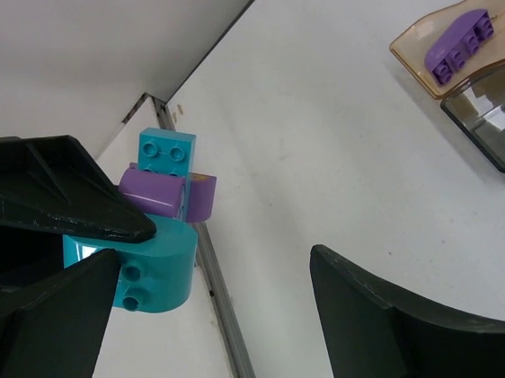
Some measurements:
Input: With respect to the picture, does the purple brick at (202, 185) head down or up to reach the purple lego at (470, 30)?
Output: up
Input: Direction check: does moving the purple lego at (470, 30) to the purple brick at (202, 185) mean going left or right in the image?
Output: left
